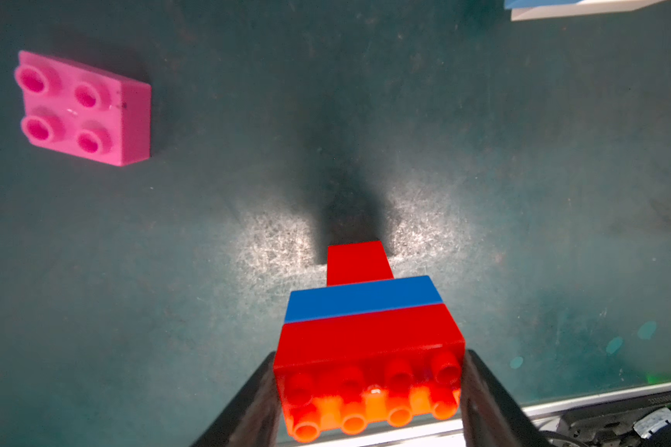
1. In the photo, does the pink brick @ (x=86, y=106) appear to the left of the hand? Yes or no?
yes
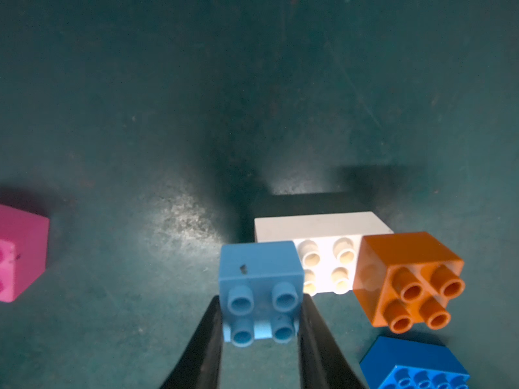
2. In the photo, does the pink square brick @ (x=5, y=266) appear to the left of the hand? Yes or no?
yes
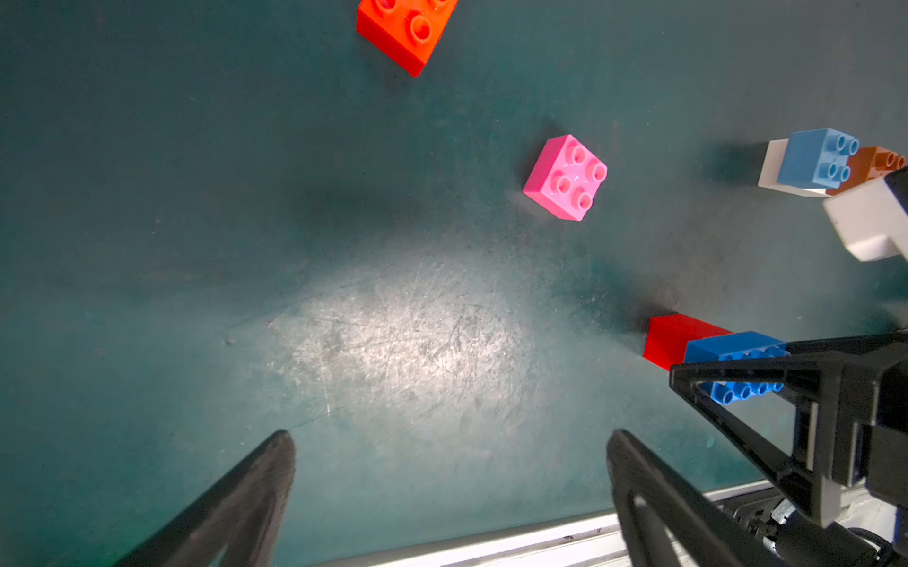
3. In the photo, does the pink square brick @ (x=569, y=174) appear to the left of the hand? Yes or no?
no
